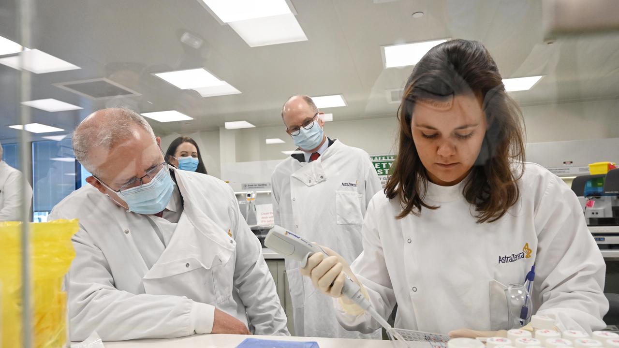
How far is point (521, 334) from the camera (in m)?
0.692
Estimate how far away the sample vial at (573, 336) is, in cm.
67.9
